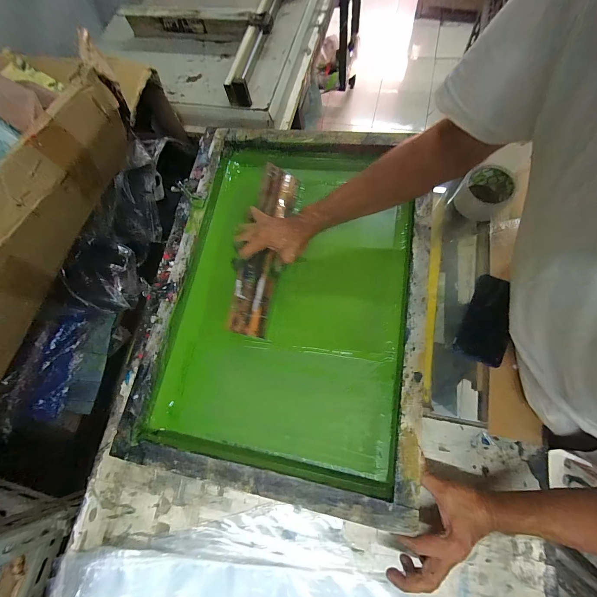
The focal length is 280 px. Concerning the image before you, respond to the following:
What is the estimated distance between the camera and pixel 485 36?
0.771 ft

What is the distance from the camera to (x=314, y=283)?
0.53 m

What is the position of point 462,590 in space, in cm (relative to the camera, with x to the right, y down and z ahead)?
(22.5, 40.0, 37.8)

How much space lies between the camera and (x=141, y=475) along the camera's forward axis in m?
0.46

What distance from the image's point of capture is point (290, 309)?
1.655 ft

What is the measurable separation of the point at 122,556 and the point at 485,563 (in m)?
0.52

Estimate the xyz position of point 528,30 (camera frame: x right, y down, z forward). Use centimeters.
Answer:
(18.1, -21.0, 21.6)

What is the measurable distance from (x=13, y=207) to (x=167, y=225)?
1.487 ft

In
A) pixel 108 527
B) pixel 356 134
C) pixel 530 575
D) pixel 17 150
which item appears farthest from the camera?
pixel 356 134

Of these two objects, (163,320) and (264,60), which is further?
(264,60)

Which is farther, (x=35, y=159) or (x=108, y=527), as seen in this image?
(x=108, y=527)

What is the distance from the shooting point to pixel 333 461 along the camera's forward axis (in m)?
0.43

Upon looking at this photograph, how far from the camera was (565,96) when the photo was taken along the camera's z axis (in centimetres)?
20.0

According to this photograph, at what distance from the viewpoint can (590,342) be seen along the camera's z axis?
0.22 metres

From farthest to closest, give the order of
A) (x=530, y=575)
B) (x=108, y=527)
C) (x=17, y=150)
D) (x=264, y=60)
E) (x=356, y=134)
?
(x=264, y=60) > (x=356, y=134) > (x=108, y=527) > (x=530, y=575) > (x=17, y=150)

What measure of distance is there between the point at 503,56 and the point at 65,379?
3.044 ft

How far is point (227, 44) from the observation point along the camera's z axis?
0.75m

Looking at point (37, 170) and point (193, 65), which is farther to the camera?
point (193, 65)

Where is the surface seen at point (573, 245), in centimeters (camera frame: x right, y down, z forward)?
(21.2, -4.1, 21.3)

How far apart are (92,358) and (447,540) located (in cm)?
80.2

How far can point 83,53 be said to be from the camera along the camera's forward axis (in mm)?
361

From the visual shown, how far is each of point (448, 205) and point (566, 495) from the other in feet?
1.62

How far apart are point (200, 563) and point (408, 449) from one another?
35.4 cm
